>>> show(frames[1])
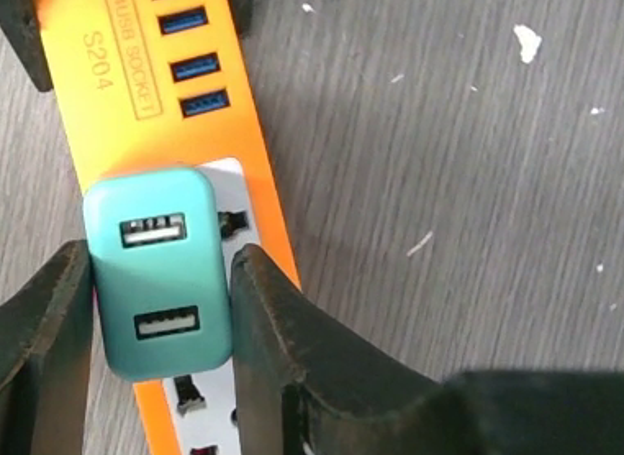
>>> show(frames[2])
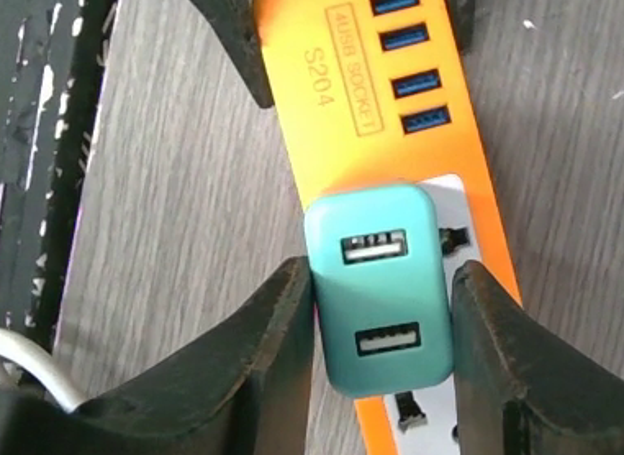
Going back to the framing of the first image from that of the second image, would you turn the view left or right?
right
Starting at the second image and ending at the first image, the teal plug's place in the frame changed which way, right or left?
left
